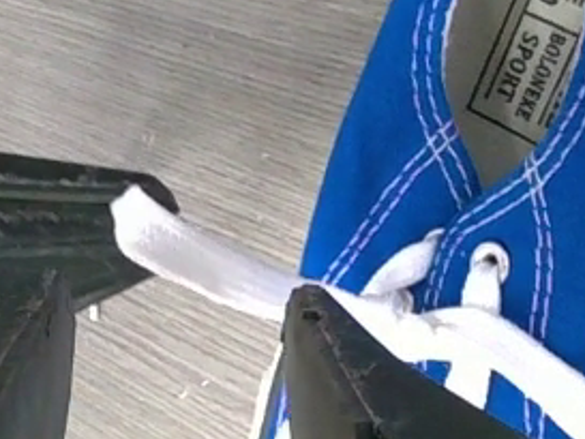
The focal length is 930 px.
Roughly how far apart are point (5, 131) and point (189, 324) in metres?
0.103

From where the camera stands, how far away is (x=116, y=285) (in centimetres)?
17.2

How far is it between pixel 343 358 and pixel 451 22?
0.089 metres

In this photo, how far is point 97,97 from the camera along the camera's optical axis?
303mm

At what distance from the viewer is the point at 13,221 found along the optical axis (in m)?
0.155

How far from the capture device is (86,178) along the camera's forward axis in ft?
0.538

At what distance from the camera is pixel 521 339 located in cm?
17.8

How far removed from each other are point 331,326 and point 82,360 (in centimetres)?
22.8

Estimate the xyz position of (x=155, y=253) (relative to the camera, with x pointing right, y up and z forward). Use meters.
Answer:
(-0.025, -0.006, 0.162)

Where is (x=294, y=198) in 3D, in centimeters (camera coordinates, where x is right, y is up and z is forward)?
(0.0, 0.6, 26.9)

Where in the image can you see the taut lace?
(202, 262)

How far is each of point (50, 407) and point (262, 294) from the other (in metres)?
0.057

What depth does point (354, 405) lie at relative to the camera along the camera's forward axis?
0.094 meters

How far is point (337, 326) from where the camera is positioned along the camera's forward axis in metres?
0.121

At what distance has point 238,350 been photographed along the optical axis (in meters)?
0.290
